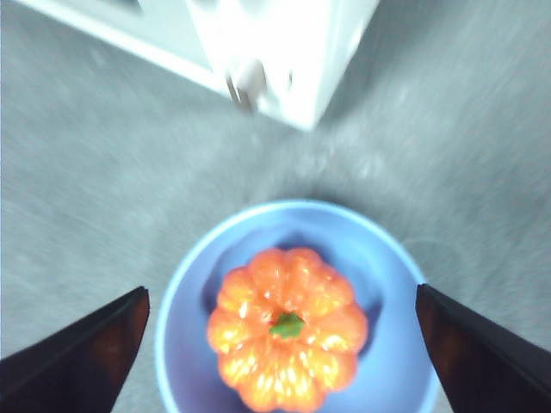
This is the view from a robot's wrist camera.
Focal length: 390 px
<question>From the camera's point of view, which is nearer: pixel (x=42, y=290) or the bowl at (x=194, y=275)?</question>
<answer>The bowl at (x=194, y=275).</answer>
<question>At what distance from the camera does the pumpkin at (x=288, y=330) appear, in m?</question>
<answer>0.18 meters.</answer>
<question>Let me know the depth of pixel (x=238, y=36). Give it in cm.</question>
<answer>16 centimeters.</answer>
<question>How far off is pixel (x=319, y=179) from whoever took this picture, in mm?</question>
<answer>257 millimeters.</answer>
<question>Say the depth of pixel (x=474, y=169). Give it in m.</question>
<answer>0.26 meters.</answer>
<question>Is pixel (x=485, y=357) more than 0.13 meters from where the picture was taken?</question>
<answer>No.</answer>
